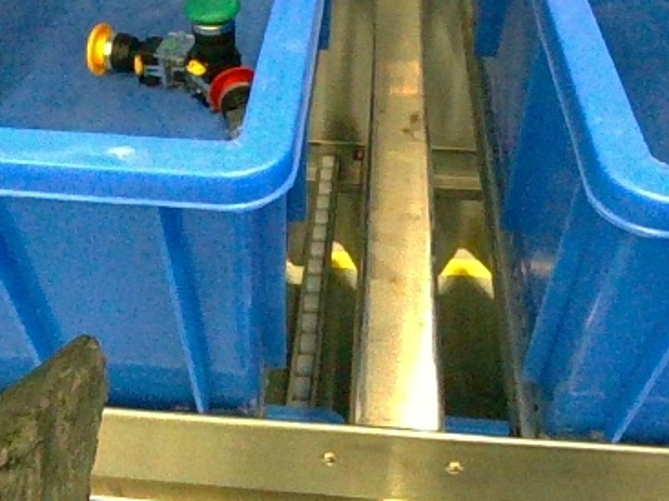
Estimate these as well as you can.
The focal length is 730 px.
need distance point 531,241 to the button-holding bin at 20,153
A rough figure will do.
25 centimeters
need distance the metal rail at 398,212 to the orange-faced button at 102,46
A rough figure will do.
28 centimeters
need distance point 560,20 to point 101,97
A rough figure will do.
35 centimeters
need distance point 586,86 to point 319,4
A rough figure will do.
12 centimeters
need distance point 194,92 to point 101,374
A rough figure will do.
45 centimeters
